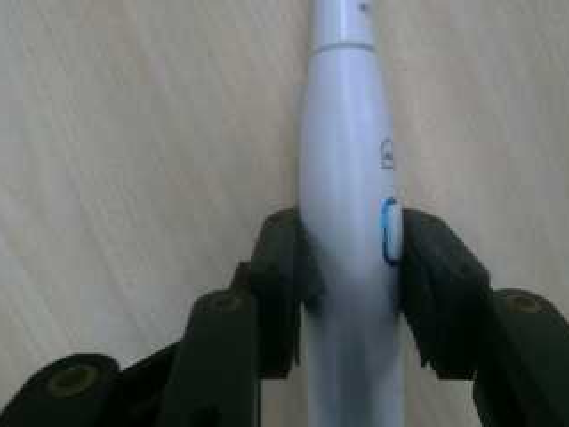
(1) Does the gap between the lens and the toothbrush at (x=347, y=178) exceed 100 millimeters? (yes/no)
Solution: no
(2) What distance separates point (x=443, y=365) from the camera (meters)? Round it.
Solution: 0.07 meters
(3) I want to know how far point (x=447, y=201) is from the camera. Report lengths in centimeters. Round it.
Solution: 11 centimeters
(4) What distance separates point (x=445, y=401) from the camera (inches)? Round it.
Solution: 5 inches
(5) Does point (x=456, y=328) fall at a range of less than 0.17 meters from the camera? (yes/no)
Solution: yes
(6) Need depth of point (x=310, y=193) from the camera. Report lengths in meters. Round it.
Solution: 0.09 meters
